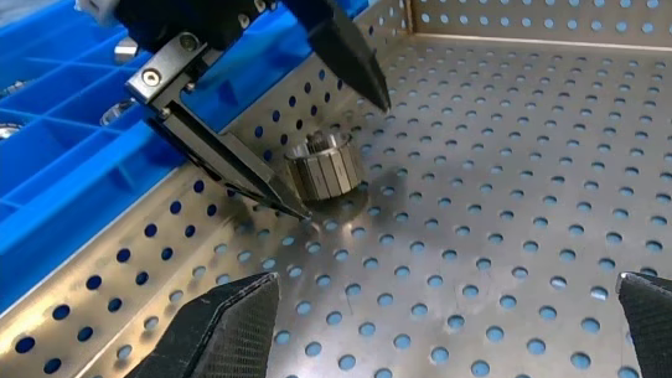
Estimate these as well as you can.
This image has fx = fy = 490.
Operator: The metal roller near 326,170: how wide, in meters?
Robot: 0.033m wide.
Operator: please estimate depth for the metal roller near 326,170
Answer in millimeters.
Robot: 226mm.
